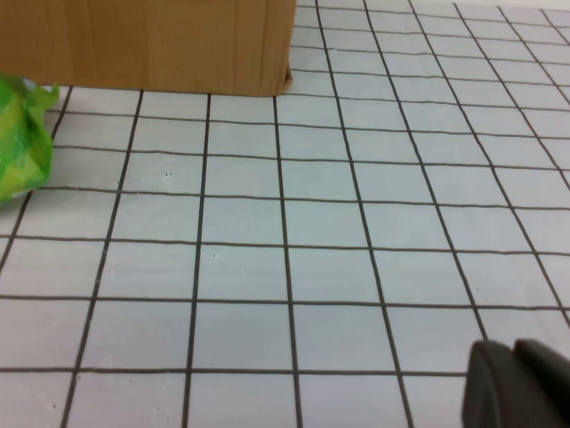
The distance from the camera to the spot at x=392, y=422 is 10.1 in.
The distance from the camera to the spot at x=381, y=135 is 16.8 in.
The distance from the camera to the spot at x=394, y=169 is 15.7 in.
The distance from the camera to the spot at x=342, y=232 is 13.5 in.
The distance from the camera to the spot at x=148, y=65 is 16.2 in.
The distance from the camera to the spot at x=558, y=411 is 3.4 in.
